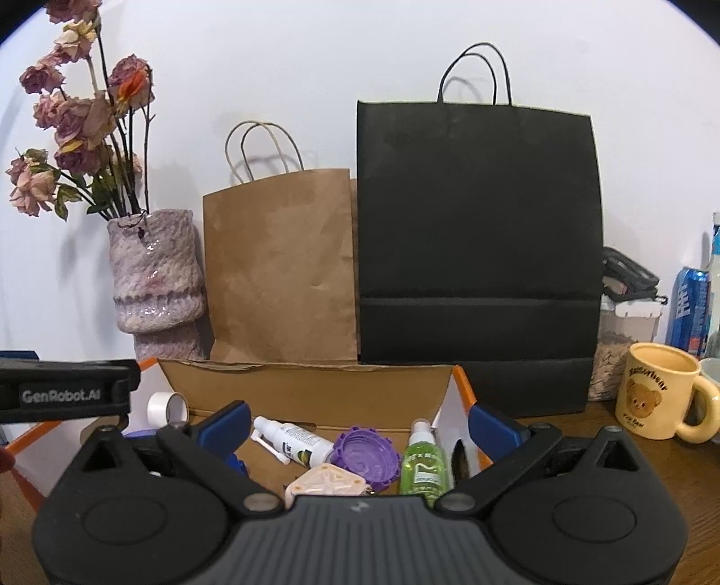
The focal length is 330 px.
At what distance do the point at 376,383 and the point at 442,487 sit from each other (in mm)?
125

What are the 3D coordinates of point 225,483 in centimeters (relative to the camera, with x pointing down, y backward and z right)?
(3.3, -6.1, -2.9)

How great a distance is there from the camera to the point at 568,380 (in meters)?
0.31

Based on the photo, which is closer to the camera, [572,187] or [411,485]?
[411,485]

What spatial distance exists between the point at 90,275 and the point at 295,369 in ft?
1.72

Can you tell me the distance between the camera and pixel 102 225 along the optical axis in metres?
0.46

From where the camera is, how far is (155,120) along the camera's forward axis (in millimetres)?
399

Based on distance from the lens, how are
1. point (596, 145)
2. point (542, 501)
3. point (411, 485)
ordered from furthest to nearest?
point (596, 145)
point (411, 485)
point (542, 501)

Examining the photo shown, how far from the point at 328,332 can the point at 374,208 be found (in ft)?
0.48

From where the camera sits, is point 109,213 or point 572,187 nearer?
point 572,187

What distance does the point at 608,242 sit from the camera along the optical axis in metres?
0.37

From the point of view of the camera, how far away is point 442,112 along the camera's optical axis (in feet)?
0.90

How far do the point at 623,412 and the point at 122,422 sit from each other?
51.6cm

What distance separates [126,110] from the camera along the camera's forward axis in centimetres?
23.6

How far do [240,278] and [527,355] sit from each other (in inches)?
13.26

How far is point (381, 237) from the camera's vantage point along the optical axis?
12.07 inches

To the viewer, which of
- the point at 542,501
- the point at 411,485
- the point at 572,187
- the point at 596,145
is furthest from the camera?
the point at 596,145

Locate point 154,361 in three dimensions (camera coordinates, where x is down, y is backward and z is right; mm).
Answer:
(42, -329, -237)

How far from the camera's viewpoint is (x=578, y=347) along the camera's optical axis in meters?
0.30

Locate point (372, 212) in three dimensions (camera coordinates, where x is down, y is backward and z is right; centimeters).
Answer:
(-10.6, -30.3, 1.0)

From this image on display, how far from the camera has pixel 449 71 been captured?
33.3 cm

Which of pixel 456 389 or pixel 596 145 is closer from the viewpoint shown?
pixel 456 389

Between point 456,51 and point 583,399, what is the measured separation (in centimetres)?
47.2
